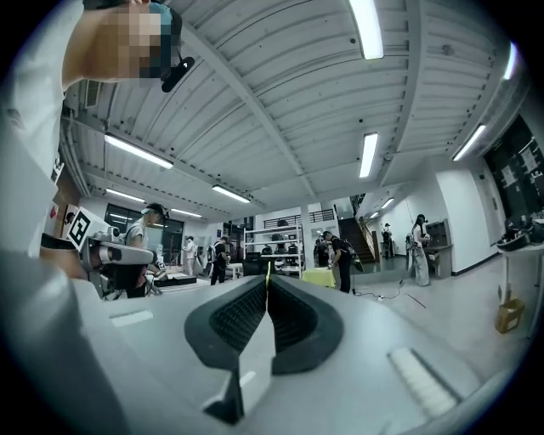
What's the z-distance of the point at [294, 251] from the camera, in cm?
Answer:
388.3 centimetres
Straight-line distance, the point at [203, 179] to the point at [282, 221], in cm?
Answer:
268.9 centimetres
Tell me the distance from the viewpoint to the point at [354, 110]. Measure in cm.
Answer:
136.7 centimetres
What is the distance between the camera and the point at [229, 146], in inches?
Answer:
84.0 inches
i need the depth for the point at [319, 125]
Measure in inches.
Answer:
68.0 inches
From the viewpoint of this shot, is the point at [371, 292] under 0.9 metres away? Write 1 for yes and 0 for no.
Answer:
0
